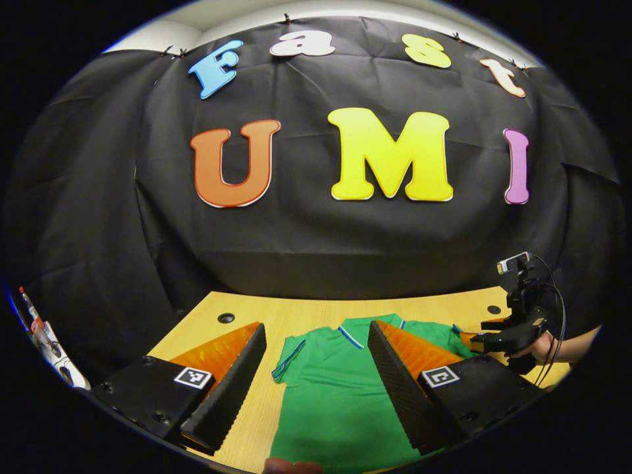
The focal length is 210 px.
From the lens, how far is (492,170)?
16.87 inches

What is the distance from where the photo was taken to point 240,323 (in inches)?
20.10

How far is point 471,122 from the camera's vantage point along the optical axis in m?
0.404

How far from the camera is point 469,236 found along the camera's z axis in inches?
19.85

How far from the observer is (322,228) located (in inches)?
22.11

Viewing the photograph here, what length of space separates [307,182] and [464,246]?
0.503 meters

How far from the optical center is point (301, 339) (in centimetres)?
44.6

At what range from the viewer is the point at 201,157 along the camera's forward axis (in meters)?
0.553

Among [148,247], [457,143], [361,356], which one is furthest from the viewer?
[148,247]

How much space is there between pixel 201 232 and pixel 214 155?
0.280m

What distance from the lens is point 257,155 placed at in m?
0.533

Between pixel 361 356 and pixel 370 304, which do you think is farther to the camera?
pixel 370 304

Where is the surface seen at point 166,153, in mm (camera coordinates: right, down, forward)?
(-514, -329, 538)

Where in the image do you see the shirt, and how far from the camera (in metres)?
(328,395), 0.276 metres

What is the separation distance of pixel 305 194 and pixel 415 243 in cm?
33.7

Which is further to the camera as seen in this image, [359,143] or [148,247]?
[148,247]

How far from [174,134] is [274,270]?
0.646m

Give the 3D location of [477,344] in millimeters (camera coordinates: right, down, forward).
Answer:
(313, 235, 264)
